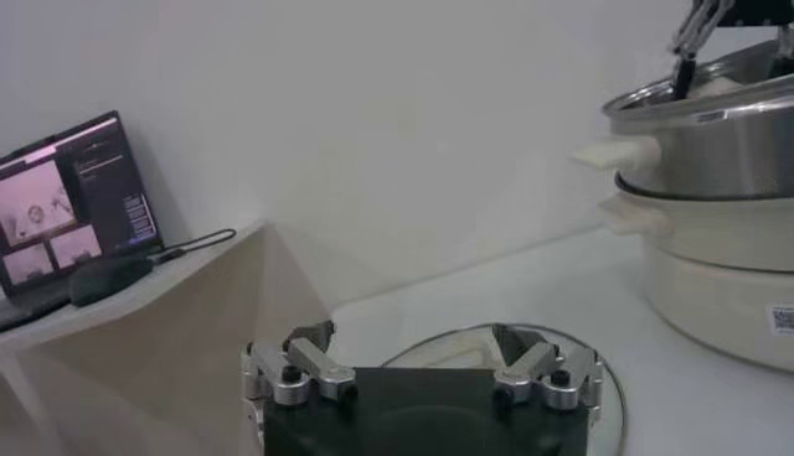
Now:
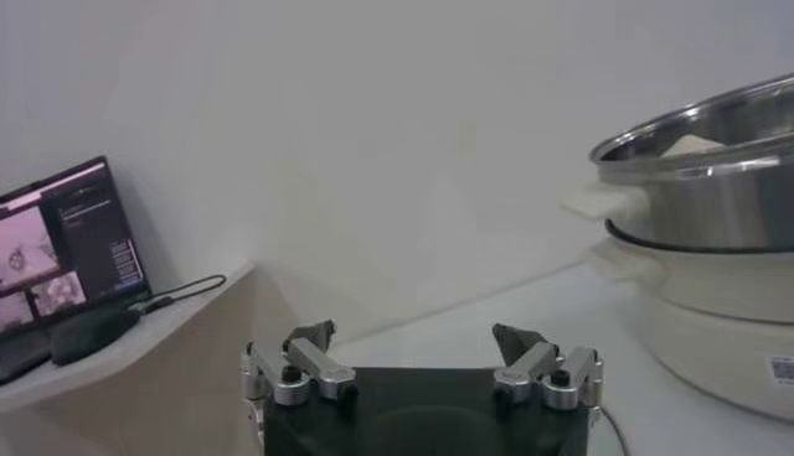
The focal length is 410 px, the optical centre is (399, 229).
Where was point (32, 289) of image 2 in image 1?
[51, 241]
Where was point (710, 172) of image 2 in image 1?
[725, 116]
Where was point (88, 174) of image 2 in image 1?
[101, 128]
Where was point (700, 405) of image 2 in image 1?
[699, 358]
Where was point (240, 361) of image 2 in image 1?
[250, 316]
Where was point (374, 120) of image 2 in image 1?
[385, 77]
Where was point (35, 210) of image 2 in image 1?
[51, 164]
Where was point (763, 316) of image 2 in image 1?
[769, 265]
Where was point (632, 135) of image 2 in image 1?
[648, 91]
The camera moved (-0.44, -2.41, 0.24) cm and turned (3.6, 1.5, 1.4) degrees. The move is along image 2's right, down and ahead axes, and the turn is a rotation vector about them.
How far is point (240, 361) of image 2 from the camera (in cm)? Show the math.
In image 1: (250, 316)
Lens distortion: small
Corrected for the turn = (250, 316) rotated by (-3.6, -1.5, -1.4) degrees = (238, 348)
Disparity in y = 348 − 361 = -13 px
Pixels from centre = 348 − 229 = 119 px
Depth = (focal length × move down − pixels from centre × move ahead) ÷ disparity = (410 × (-2.41) − 119 × 0.24) ÷ (-13) = (-988.1 − 28.56) ÷ (-13) = -1016.66 ÷ (-13) = 78.2 cm
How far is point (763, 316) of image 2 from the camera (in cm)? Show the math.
In image 1: (769, 265)
Lens distortion: small
Corrected for the turn = (769, 265) rotated by (-3.6, -1.5, -1.4) degrees = (753, 281)
Disparity in y = 281 − 316 = -35 px
Pixels from centre = 281 − 229 = 52 px
Depth = (focal length × move down − pixels from centre × move ahead) ÷ disparity = (410 × (-2.41) − 52 × 0.24) ÷ (-35) = (-988.1 − 12.48) ÷ (-35) = -1000.58 ÷ (-35) = 28.6 cm
